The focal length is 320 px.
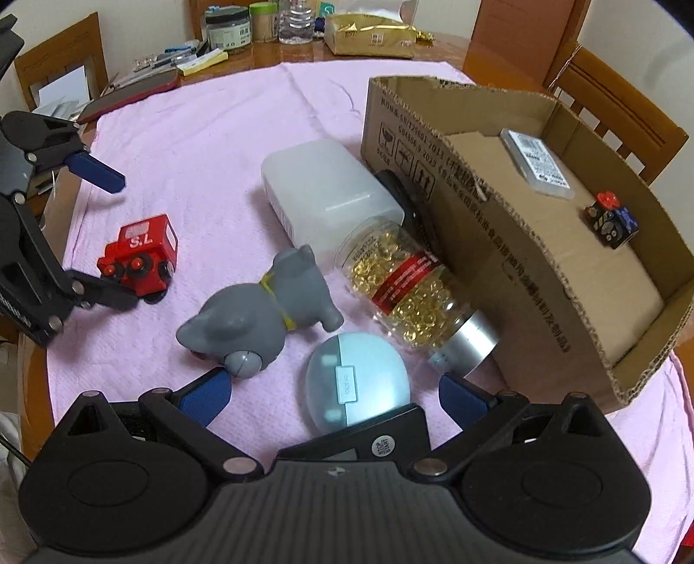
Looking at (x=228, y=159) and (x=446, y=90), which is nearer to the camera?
(x=446, y=90)

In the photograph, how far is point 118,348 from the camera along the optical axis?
0.17 metres

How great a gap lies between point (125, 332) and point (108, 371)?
0.092ft

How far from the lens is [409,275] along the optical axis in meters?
0.15

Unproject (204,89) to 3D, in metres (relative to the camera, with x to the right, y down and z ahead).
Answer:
(-0.172, -0.268, 0.327)

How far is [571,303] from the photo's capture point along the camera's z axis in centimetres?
10.9

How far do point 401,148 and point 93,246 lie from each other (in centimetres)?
24.7

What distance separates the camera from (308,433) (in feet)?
0.51

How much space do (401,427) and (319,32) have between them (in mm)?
634

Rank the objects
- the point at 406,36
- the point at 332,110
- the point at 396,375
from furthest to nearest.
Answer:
the point at 406,36
the point at 332,110
the point at 396,375

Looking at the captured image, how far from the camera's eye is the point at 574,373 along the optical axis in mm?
114

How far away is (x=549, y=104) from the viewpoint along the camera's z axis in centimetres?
25.5

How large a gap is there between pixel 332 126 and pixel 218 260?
18.1cm

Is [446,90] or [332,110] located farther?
[332,110]

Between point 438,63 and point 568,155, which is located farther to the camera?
point 438,63

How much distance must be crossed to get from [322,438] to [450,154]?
155 mm

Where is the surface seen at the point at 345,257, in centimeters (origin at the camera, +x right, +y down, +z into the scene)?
(0.4, -2.2, 17.5)

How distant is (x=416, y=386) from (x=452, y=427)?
0.03 meters

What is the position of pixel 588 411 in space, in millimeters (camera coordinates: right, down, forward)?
(71, 32, 66)

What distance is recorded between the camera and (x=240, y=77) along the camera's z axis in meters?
0.34

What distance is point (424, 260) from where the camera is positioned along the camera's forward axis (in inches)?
6.21

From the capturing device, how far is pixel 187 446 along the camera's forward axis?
0.201 ft

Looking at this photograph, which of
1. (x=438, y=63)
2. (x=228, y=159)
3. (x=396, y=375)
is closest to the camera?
(x=396, y=375)
